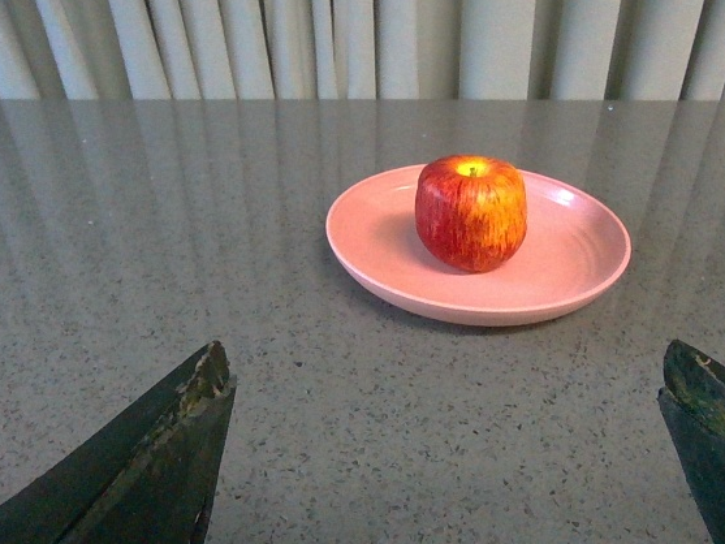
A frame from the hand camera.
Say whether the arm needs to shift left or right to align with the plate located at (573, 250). right
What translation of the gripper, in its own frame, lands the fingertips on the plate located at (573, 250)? 11.7 centimeters right, then 11.5 centimeters down, then 22.6 centimeters forward
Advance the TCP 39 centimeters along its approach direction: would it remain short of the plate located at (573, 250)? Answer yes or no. no
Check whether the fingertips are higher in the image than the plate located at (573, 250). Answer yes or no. no
